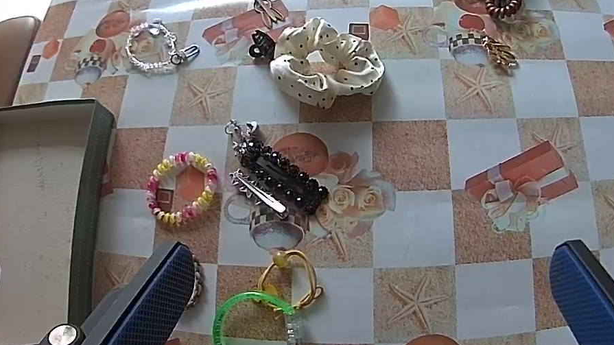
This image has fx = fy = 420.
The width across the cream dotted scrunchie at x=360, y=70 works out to 9.5 cm.
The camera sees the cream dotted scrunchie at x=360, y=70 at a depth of 38.0 cm.
